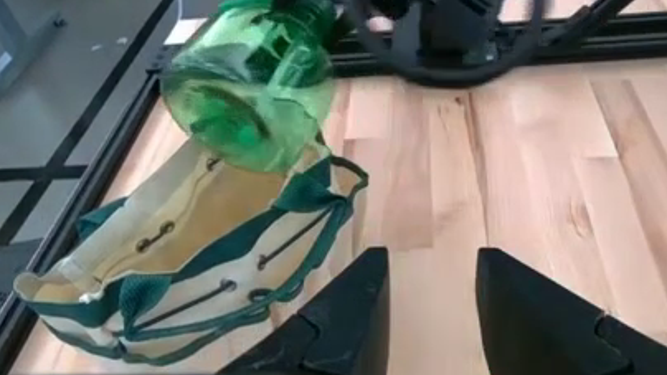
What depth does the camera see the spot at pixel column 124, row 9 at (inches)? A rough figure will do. The depth is 114 inches.
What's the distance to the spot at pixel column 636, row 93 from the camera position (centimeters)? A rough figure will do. The spot at pixel column 636, row 93 sits about 56 centimeters away.
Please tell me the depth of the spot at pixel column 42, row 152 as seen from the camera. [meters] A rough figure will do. Around 2.12 meters.
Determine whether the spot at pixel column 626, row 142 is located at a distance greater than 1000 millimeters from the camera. no
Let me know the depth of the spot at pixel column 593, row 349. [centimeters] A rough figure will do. Maybe 6 centimeters.
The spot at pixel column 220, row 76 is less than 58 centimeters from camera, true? yes
